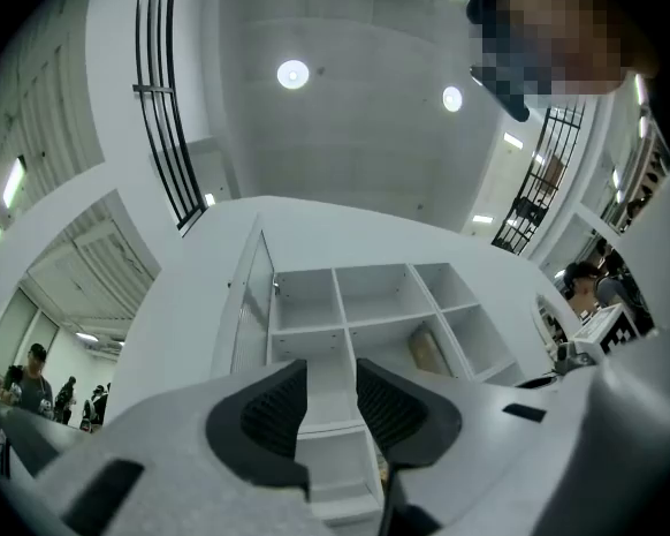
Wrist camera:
(1) Depth to the door near column 251, row 317, please.
Solution: Roughly 0.42 m
(2) From this vantage point, how far off is the surface at column 268, row 178?
Solution: Roughly 4.26 m
(3) Who's farther from the camera here, the surface at column 386, row 127 or the surface at column 169, row 277?
Solution: The surface at column 386, row 127
(4) Tell me how far it is between the surface at column 386, row 127 and the door near column 251, row 317.
Solution: Roughly 5.11 m
(5) The surface at column 237, row 142 or the surface at column 227, row 276: which one is farther away from the camera?
Solution: The surface at column 237, row 142
(6) Tell me how far it is between the surface at column 227, row 276 and the surface at column 237, row 142.
Solution: Roughly 3.43 m
(7) How far would I have to move to get from the surface at column 461, row 195 to the surface at column 169, row 277 in a straight line?
Solution: Roughly 6.59 m
(8) Check which of the surface at column 461, row 195 and the surface at column 394, row 297 is farther from the camera.
Solution: The surface at column 461, row 195
